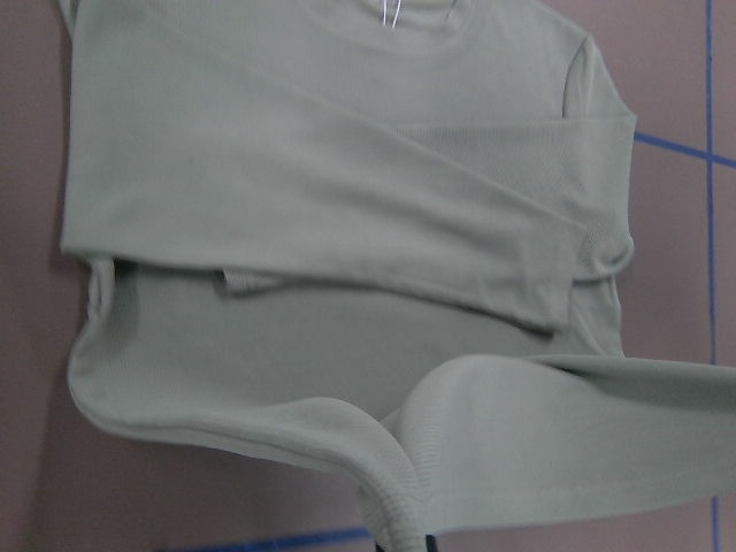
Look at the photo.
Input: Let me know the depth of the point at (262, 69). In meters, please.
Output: Roughly 0.427 m
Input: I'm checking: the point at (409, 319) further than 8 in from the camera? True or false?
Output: True
